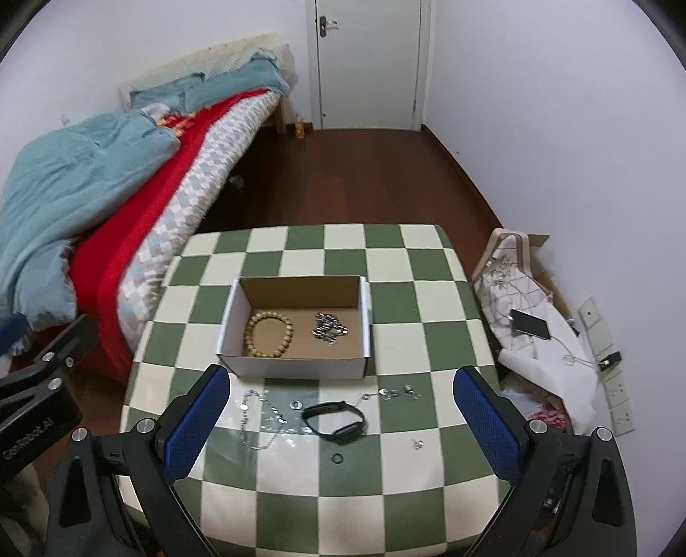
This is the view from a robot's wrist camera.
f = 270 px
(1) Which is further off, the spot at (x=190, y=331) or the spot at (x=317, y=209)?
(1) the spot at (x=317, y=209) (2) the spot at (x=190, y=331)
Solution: 1
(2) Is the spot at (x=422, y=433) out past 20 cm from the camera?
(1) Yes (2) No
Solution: 1
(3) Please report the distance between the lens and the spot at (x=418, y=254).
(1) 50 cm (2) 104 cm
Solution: 1
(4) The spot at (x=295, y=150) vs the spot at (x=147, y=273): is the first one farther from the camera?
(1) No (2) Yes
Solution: 2
